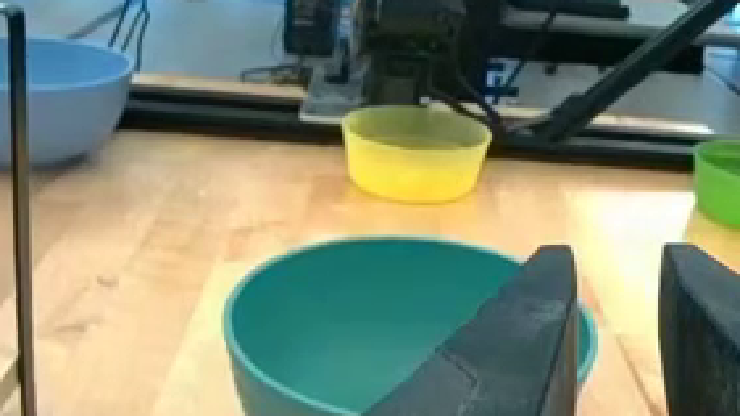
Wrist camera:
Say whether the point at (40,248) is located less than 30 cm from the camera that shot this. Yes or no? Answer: no
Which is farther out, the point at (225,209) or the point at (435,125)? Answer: the point at (435,125)
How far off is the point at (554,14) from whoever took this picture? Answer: 104.4 cm
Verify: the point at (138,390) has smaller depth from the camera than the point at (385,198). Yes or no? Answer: yes
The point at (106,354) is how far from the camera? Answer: 45.5 cm
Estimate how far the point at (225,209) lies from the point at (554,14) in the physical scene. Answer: 58.4 cm
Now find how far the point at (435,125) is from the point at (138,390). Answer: 38.5 cm
